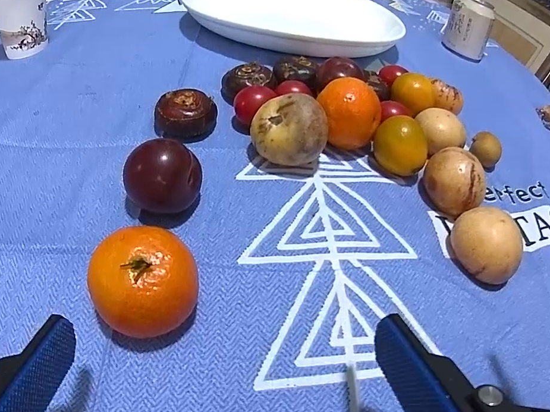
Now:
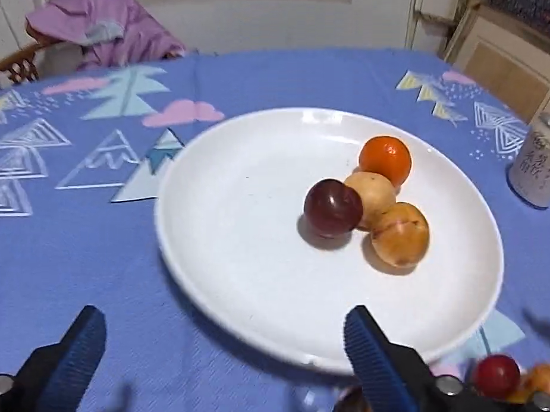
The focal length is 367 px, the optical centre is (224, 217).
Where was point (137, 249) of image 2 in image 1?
[165, 25]
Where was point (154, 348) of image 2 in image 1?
[169, 50]
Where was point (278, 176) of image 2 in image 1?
[260, 6]
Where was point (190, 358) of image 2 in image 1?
[190, 53]
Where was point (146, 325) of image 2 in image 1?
[166, 44]
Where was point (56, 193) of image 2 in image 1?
[113, 11]
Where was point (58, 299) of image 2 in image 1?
[112, 40]
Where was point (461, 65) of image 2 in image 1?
hidden
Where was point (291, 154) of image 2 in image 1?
out of view
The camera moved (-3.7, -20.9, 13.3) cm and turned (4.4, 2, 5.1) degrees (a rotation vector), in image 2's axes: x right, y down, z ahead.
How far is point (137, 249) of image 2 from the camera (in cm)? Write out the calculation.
In image 1: (165, 25)
Lens distortion: too large to triangulate
Depth by eye: about 25.9 cm
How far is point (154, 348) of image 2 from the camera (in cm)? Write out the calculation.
In image 1: (169, 50)
Lens distortion: too large to triangulate
Depth by eye: about 20.5 cm
